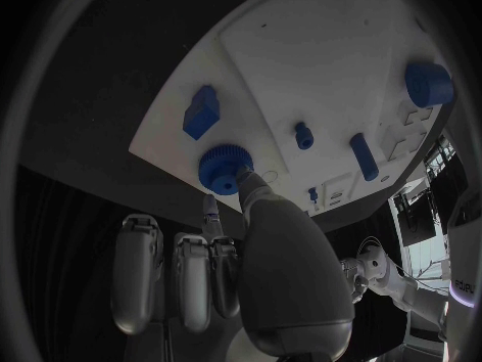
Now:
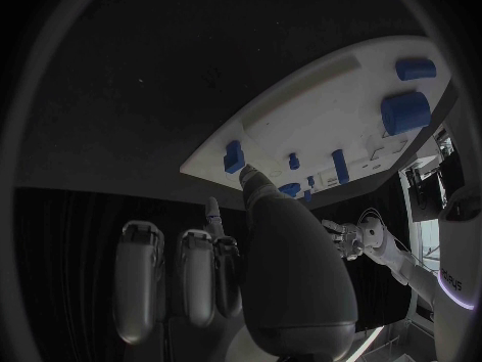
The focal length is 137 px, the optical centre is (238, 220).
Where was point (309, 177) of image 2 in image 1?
[311, 189]
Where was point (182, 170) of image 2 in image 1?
[132, 149]
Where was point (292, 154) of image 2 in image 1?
[300, 125]
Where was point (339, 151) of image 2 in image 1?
[360, 136]
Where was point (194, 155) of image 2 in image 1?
[148, 117]
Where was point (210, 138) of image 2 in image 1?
[170, 80]
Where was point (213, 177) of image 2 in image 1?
[180, 168]
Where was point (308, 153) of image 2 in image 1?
[322, 130]
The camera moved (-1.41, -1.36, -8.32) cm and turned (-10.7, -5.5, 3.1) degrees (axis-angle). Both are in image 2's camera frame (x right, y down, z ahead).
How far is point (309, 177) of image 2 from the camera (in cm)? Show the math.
In image 1: (311, 189)
Lens distortion: too large to triangulate
Depth by eye: about 27.1 cm
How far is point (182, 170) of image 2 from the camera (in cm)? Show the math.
In image 1: (132, 149)
Lens distortion: too large to triangulate
Depth by eye: about 18.4 cm
